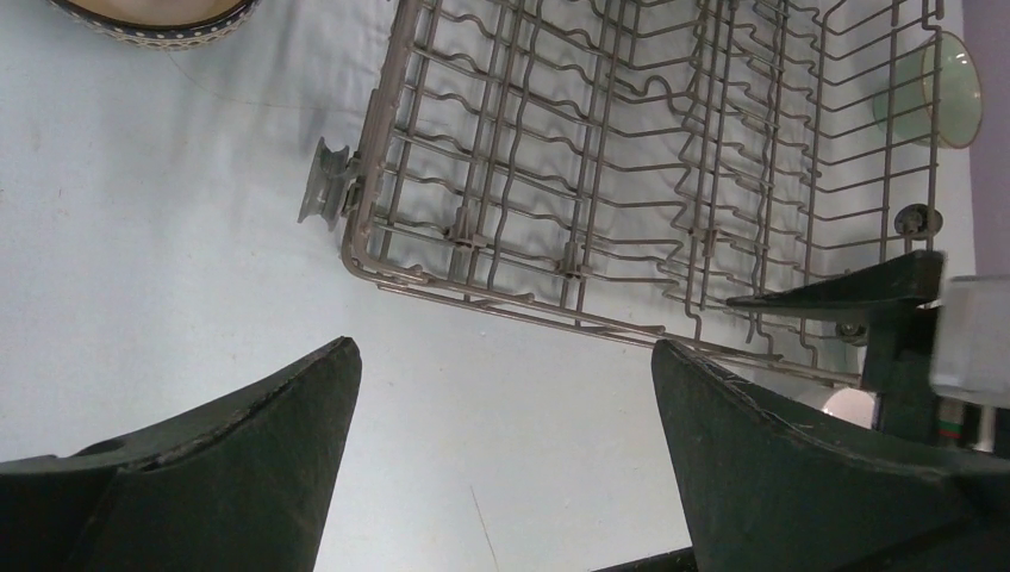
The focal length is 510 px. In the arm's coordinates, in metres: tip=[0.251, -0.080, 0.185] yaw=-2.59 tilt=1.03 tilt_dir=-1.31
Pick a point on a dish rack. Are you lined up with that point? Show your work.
Dish rack: at (625, 163)
Going straight down, the gripper lands at: (375, 340)
Gap right in the image: about 0.191 m
Gap up in the image: about 0.136 m
Image right, in the arm's axes = (cos(yaw), sin(yaw)) = (cos(-2.59), sin(-2.59)) = (-0.852, -0.524)
Image up, in the arm's axes = (-sin(yaw), cos(yaw)) = (0.524, -0.852)
Move = gap right * image right + gap up * image up = 0.191 * (-0.852, -0.524) + 0.136 * (0.524, -0.852) = (-0.091, -0.216) m
Goal = tip + move = (0.251, -0.080) + (-0.091, -0.216) = (0.160, -0.296) m
Length of the move = sqrt((-0.091)^2 + (-0.216)^2) = 0.234 m
Lined up (within 0.02 m)? 0.234 >= 0.02, so no
